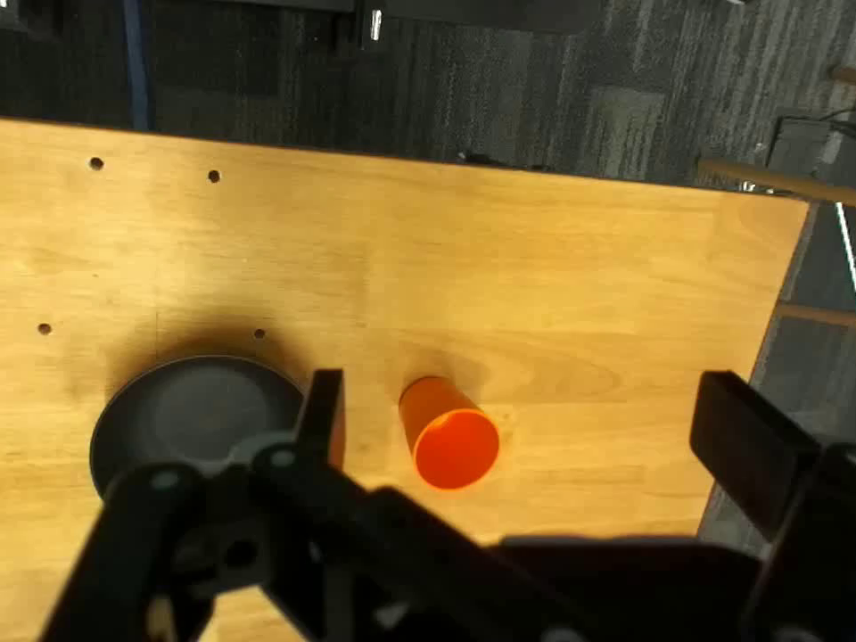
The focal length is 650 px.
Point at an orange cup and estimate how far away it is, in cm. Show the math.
Position in the image: (452, 431)
Endpoints: (402, 394), (483, 475)
Size in pixels = sqrt((483 - 402)^2 + (475 - 394)^2) = 115 px
Physical size ≈ 10.0 cm
Depth = focal length * physical size / size in pixels = 650 * 10.0 / 115 = 56.5 cm
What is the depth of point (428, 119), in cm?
131.3
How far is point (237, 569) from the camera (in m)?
0.114
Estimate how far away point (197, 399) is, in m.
0.548
